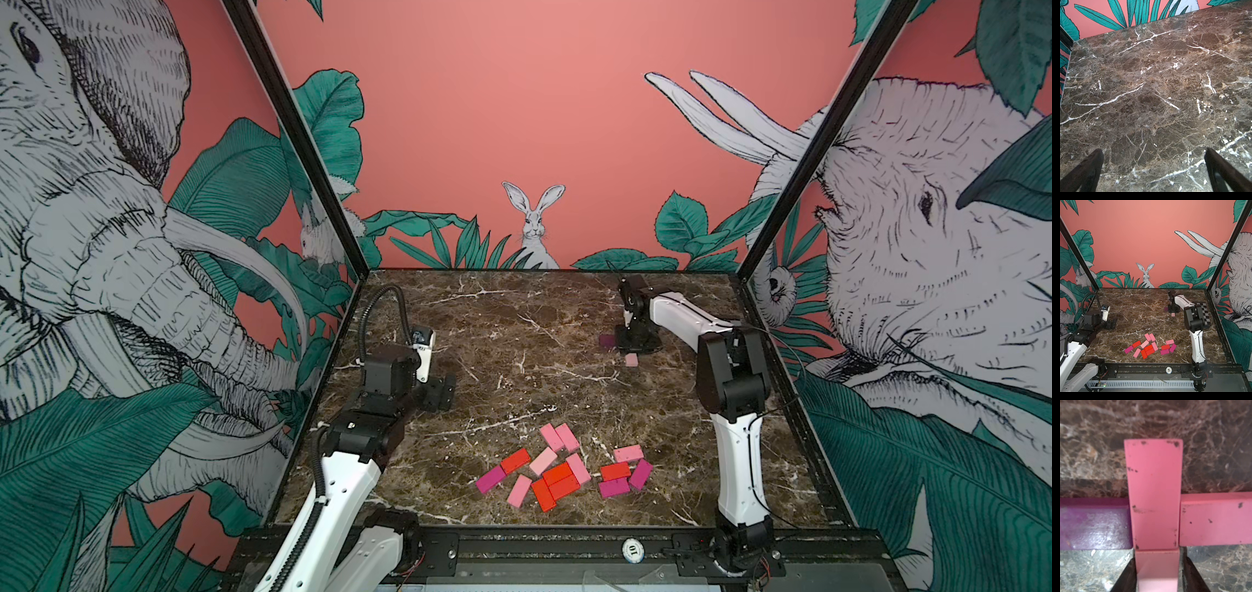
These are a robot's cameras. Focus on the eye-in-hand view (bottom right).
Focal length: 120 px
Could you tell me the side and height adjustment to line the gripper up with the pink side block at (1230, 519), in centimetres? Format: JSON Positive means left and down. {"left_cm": -4.2, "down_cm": -4.5}
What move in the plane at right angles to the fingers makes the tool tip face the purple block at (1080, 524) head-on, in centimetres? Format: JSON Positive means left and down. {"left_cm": 4.8, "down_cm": -4.2}
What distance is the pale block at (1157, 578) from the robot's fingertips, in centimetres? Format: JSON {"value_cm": 1.3}
